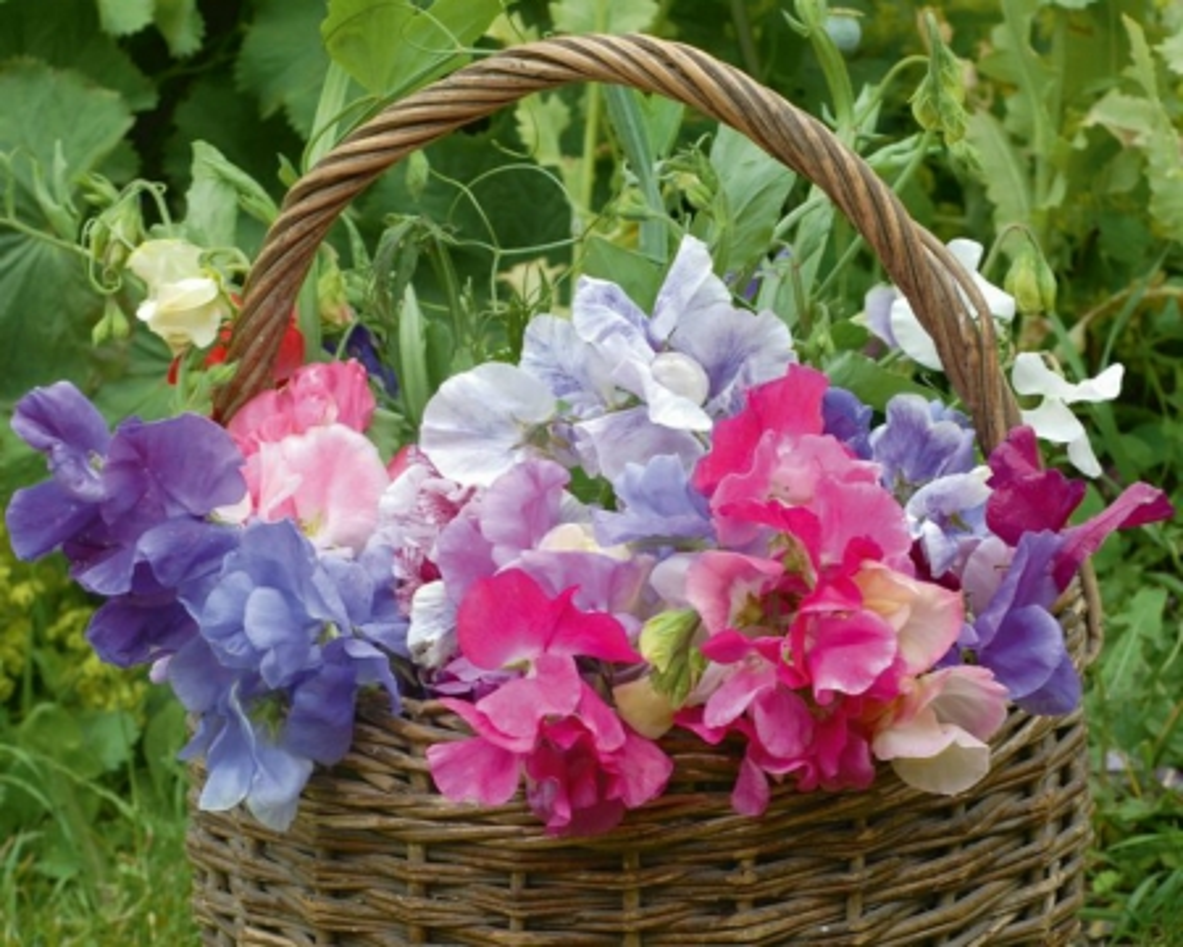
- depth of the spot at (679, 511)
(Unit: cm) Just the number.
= 89.6
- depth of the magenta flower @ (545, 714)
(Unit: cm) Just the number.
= 86.1
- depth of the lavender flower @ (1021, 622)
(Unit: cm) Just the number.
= 90.6
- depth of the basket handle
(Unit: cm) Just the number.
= 92.8
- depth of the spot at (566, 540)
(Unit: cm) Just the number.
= 90.2
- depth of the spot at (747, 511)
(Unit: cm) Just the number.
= 86.7
